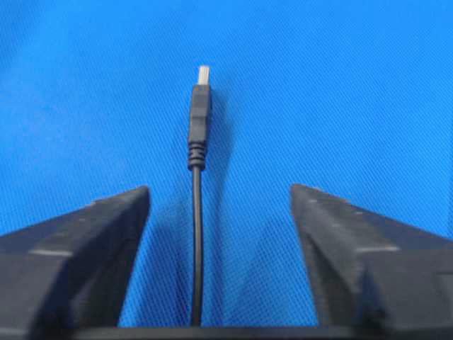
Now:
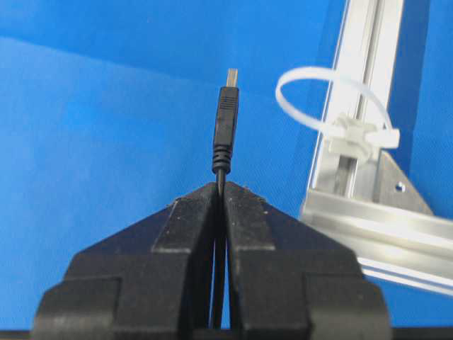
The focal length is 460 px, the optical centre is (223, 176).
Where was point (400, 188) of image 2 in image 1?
out of view
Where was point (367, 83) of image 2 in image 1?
out of view
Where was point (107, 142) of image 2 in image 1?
out of view
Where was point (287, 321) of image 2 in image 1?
on the gripper
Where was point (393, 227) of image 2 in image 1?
out of view
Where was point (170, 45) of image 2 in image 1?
out of view
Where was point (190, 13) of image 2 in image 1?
out of view
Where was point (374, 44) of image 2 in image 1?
out of view
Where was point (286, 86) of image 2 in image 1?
out of view
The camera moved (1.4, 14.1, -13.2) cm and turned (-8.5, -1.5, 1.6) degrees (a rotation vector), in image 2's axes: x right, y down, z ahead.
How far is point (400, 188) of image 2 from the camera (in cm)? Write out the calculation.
Same point in image 1: out of view, so can't triangulate
Estimated depth ≈ 22.1 cm
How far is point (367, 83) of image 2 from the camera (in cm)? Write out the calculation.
Same point in image 1: out of view, so can't triangulate
Estimated depth ≈ 23.7 cm
